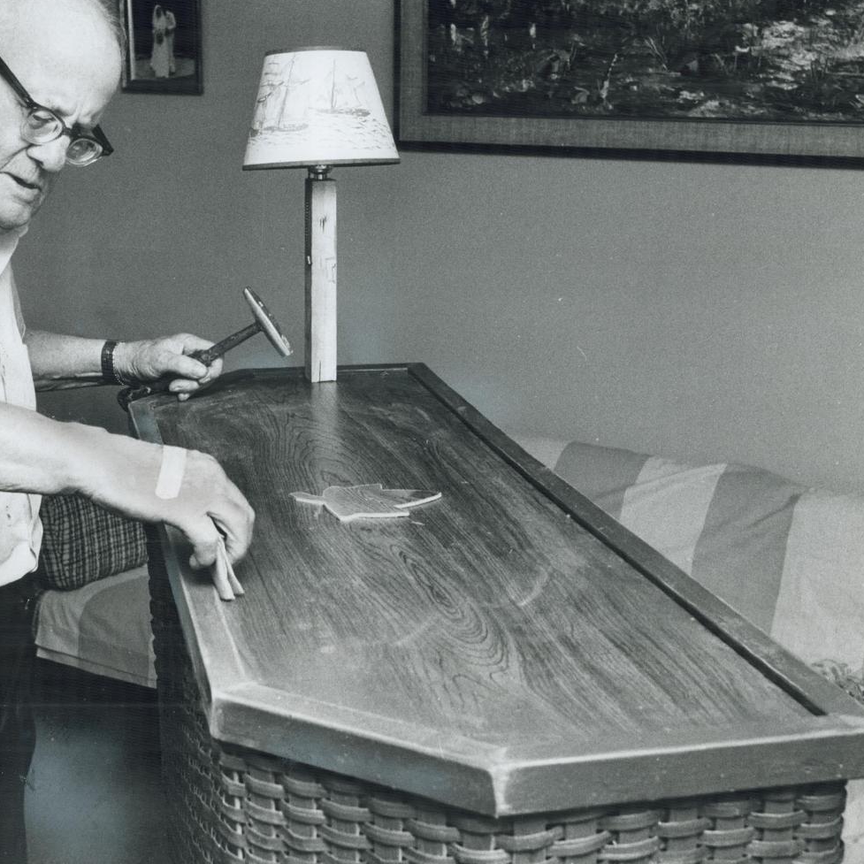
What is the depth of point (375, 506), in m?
1.852
